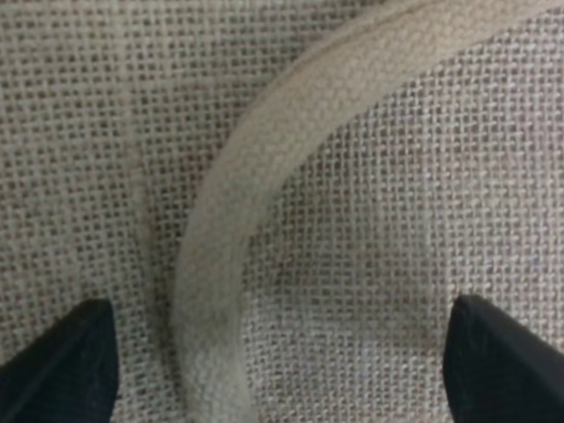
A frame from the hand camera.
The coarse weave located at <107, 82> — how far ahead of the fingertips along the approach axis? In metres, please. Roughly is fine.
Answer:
0.02 metres ahead.
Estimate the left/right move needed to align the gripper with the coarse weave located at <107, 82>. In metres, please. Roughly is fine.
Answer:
That's 0.04 metres to the left.
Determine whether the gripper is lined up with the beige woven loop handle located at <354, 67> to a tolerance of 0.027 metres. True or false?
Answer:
false
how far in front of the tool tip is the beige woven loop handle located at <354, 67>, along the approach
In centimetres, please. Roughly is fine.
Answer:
The beige woven loop handle located at <354, 67> is 2 centimetres ahead.
